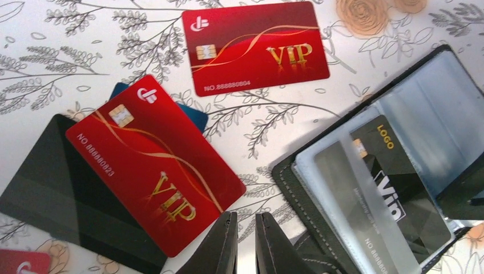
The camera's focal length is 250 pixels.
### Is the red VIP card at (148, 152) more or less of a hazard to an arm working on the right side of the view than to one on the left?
less

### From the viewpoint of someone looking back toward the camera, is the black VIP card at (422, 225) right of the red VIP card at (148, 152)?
no

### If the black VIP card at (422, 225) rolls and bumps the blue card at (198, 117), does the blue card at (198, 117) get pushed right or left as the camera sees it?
left

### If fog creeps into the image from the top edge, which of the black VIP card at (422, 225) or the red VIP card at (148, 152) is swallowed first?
the red VIP card

